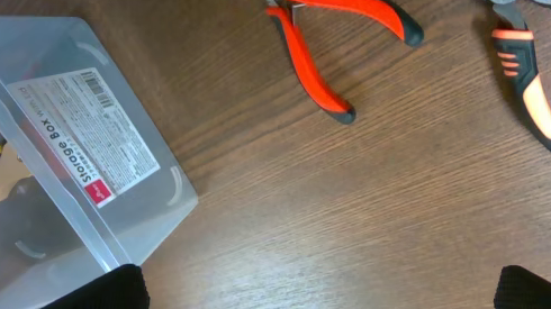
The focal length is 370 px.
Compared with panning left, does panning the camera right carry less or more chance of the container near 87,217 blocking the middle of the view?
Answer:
Less.
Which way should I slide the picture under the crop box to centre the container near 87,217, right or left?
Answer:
Right.
